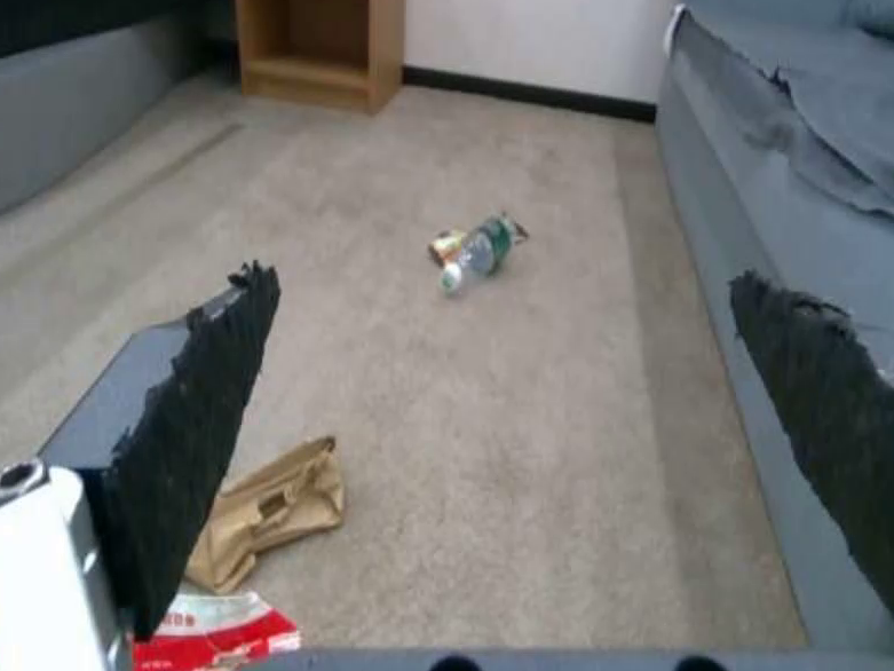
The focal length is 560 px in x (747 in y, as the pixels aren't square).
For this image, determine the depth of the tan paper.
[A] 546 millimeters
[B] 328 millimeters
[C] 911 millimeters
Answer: A
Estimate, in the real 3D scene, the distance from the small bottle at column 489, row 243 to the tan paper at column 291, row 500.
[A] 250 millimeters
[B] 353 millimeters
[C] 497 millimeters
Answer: C
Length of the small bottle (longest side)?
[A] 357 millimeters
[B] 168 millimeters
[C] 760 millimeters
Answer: B
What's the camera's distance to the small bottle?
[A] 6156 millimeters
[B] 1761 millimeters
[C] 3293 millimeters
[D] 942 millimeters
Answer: D
